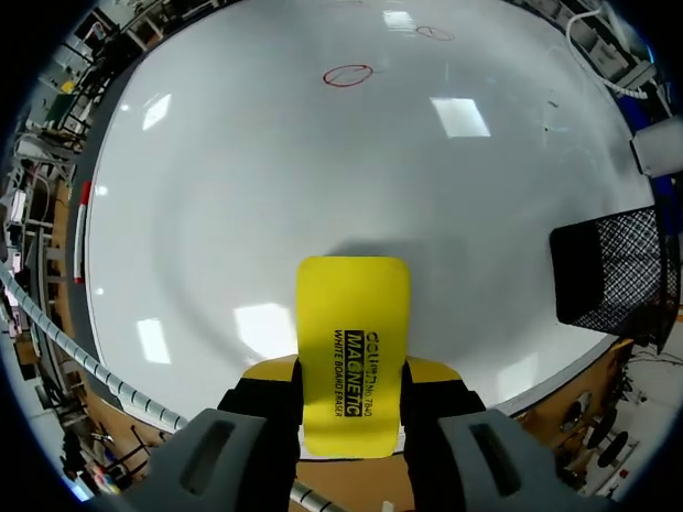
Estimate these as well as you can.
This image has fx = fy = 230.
What's the camera depth reading for the eraser at [354, 335], in cm? Write numbers in words. nine centimetres
What's the camera depth reading for the point at [528, 139], in cm? Write numbers in words. twelve centimetres
What's the camera depth reading for the point at [274, 91], in cm? Write numbers in words. fourteen centimetres
What's the camera depth reading for the point at [421, 262], in cm? Write numbers in words. twelve centimetres
What's the camera depth reading for the point at [326, 238], in cm? Write numbers in words. thirteen centimetres
